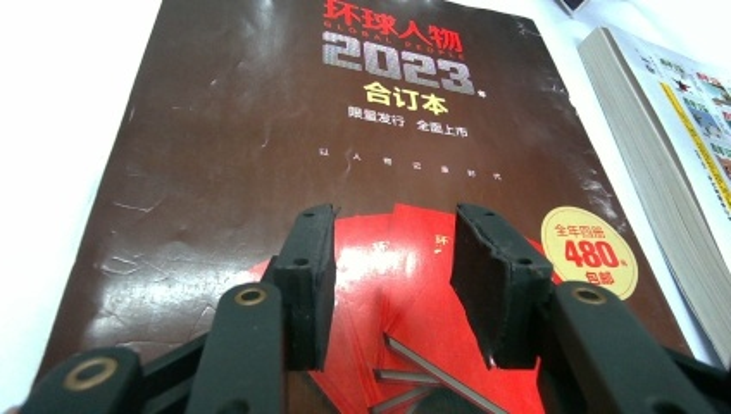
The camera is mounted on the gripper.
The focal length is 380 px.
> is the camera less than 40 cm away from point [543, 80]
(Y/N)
Y
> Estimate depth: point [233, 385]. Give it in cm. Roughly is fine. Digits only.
5
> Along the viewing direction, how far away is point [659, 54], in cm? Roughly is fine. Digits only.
25
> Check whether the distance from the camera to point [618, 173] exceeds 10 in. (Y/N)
N
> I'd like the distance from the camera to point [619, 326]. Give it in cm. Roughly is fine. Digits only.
6
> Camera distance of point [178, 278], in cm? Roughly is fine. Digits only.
10
